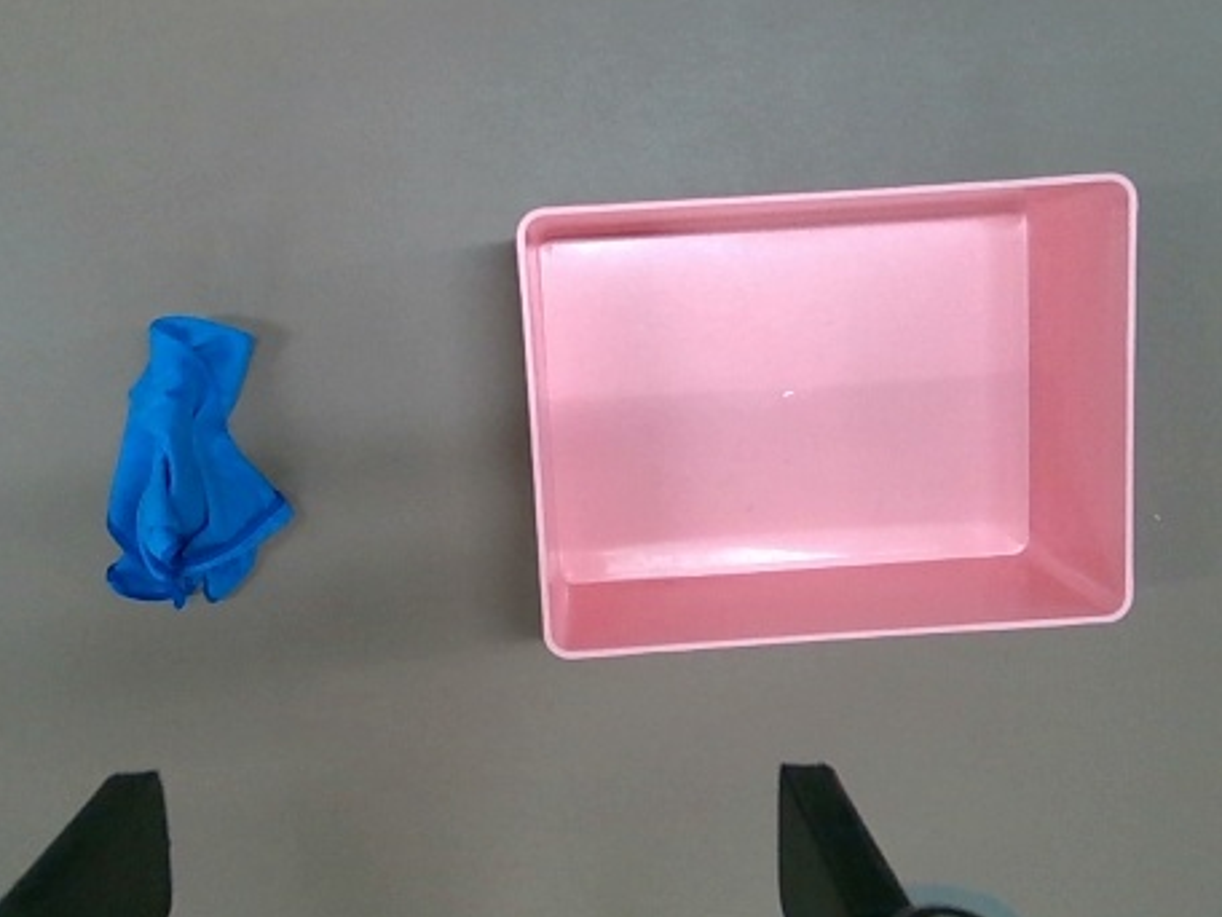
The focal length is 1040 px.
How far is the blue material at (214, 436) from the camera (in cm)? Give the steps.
Real span: about 17.5 cm
Edges: (180, 608), (235, 332)
Apparent span = sqrt((235 - 180)^2 + (608 - 332)^2) = 281 px
Distance = focal length * real span / apparent span = 1040 * 17.5 / 281 = 64.8 cm
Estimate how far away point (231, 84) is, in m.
0.609
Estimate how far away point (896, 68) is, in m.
0.606
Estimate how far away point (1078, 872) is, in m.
0.675
